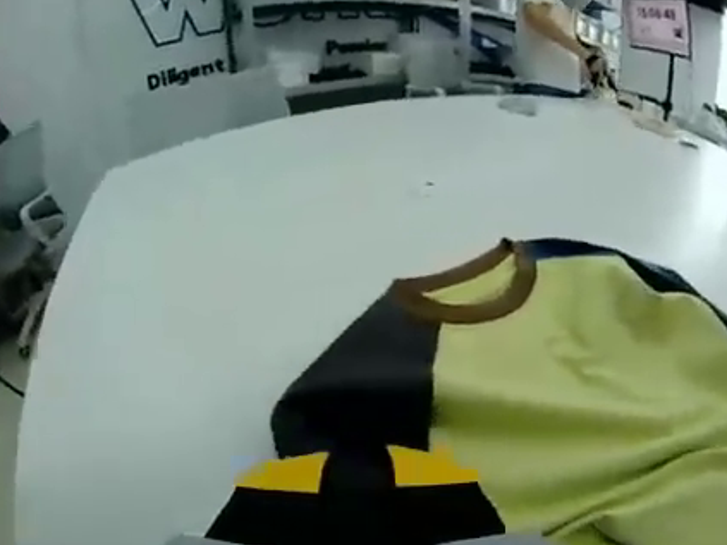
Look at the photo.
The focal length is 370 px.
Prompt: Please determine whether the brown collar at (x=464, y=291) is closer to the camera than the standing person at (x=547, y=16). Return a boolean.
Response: True

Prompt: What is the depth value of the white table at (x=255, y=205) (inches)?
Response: 16.8

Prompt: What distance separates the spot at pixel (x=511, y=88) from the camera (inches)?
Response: 88.2

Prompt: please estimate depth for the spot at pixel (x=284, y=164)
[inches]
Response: 21.7

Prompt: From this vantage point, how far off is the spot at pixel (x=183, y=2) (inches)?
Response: 66.3

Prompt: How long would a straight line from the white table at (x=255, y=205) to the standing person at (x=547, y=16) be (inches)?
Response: 61.8

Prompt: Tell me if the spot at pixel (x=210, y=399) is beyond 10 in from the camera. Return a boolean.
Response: False

